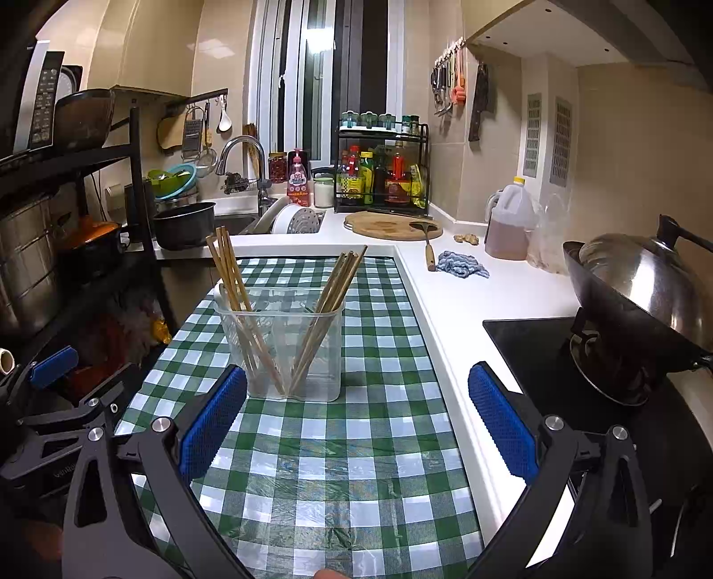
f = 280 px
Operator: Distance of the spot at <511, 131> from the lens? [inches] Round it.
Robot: Roughly 28in.
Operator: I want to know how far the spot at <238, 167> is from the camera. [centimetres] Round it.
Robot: Roughly 117cm.
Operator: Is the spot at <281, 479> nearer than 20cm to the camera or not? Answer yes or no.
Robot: No.
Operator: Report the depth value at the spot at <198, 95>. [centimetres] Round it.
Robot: Roughly 96cm.
